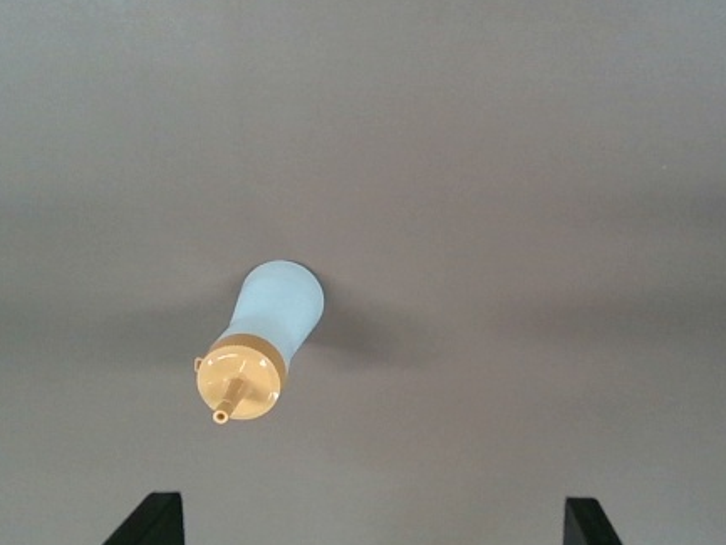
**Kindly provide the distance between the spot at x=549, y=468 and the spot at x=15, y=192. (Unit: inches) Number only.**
20.7

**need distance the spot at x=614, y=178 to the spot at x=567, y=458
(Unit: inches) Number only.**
10.4

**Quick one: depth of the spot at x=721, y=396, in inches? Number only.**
22.0

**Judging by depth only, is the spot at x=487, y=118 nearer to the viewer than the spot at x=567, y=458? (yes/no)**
yes

